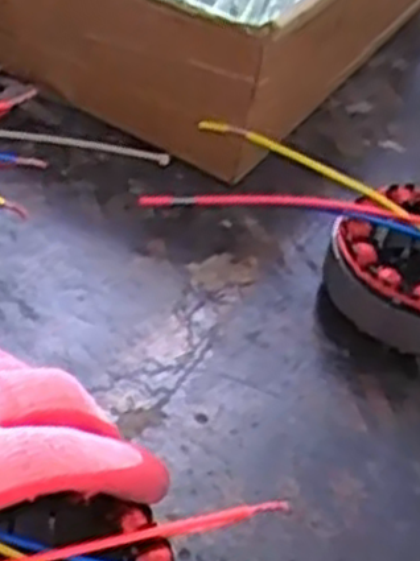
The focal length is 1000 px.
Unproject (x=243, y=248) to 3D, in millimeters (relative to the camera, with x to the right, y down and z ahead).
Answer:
(16, -15, 492)

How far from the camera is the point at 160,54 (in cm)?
50.2

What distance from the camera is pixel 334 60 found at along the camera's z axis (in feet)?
1.879

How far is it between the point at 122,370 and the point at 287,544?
10.0 cm

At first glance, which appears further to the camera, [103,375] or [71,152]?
[71,152]

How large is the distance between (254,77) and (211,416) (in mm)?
166

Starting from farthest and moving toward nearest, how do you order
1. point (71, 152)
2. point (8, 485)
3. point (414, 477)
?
point (71, 152), point (414, 477), point (8, 485)

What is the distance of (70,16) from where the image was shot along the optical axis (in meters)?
0.521

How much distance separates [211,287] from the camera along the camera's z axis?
1.538 feet

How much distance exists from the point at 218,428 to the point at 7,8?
267 mm

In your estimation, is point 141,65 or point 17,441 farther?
point 141,65

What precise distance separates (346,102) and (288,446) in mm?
263

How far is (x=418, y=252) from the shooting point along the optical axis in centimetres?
50.1

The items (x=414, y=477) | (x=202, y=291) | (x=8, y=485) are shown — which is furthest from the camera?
(x=202, y=291)

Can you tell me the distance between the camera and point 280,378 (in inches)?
17.18

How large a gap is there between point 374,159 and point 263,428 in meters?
0.213

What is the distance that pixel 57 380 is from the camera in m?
0.316

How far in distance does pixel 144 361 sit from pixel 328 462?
0.086 m

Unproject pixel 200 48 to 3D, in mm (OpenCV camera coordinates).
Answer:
(-5, -112, 483)

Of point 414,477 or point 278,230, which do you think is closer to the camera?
point 414,477

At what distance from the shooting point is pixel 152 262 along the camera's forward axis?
0.474m

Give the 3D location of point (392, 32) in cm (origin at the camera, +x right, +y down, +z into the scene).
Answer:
(11.8, -16.1, 66.4)

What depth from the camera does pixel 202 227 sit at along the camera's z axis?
49.6cm
